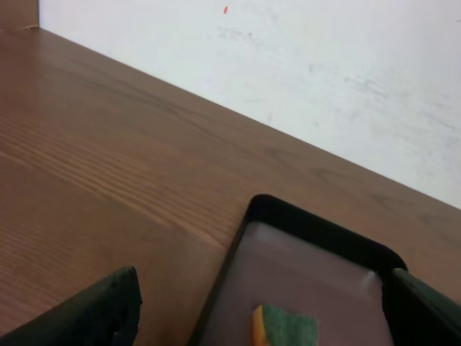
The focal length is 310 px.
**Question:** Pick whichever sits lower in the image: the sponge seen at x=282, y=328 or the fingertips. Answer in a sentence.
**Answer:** The sponge seen at x=282, y=328 is lower in the image.

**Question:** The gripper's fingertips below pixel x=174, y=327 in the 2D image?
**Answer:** No.

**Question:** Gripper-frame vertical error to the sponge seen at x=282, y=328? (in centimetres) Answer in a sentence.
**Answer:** The up/down offset of the sponge seen at x=282, y=328 from the tool axis, in the gripper's own frame, is 14.5 centimetres down.

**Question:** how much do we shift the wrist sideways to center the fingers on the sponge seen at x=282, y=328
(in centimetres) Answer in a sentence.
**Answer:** The TCP must translate sideways to align with the sponge seen at x=282, y=328, by 1.6 centimetres right.

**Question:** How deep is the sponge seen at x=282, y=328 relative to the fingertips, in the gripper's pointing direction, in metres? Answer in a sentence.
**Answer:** The axial distance from the jaws to the sponge seen at x=282, y=328 is 0.096 metres.

